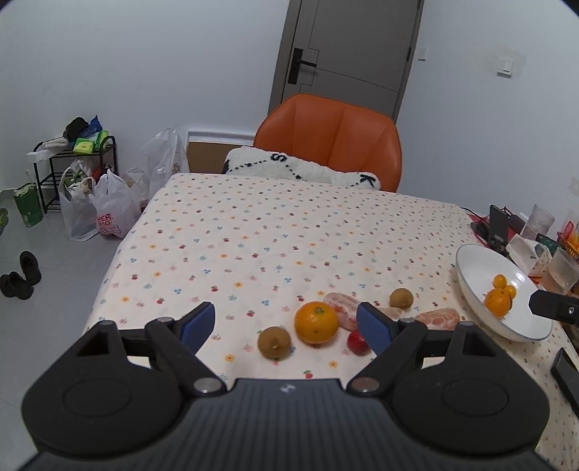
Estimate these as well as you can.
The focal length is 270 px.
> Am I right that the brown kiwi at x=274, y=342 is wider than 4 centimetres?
no
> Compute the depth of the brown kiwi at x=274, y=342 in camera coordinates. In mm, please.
202 millimetres
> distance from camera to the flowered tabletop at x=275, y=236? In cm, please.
36.0 centimetres
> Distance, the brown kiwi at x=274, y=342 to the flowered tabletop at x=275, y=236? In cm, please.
18.0 centimetres
